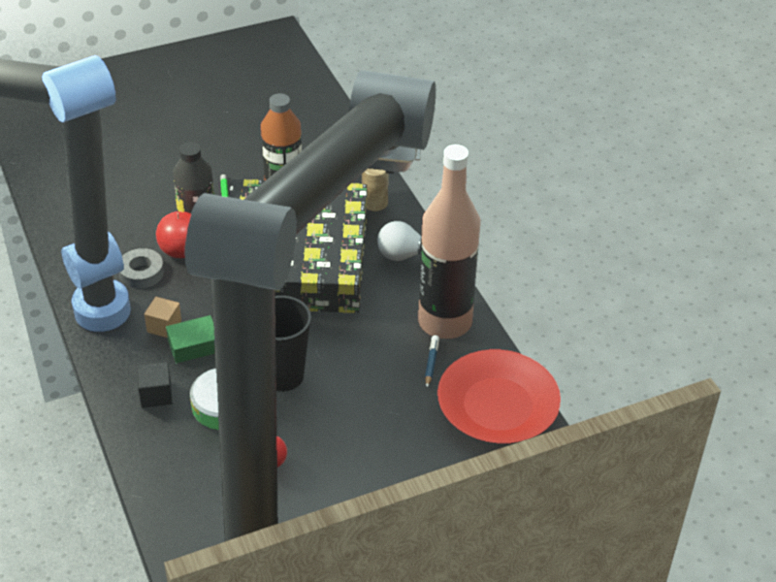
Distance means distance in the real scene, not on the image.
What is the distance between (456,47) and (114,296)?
6.893 feet

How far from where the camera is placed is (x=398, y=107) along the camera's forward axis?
1376mm

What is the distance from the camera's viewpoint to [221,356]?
48.37 inches

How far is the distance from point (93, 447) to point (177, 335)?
1.005 metres

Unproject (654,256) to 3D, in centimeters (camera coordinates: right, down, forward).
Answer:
(62.5, -8.1, 320.3)

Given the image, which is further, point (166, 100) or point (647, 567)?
point (166, 100)

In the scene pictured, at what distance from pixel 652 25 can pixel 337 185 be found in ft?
9.244

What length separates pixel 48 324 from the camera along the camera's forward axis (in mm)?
2713

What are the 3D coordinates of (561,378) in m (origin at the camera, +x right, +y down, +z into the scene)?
(0.371, 0.188, 2.927)

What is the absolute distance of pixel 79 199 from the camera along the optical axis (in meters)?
1.708

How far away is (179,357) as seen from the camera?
6.069ft

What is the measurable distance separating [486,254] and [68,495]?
3.649 feet

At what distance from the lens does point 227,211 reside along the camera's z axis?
3.760 ft

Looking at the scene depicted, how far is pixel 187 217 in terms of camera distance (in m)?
1.973

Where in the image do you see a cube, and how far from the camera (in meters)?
(154, 384), 1.774 meters

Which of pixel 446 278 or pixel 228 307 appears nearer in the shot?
pixel 228 307

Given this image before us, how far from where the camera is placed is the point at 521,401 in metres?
1.812
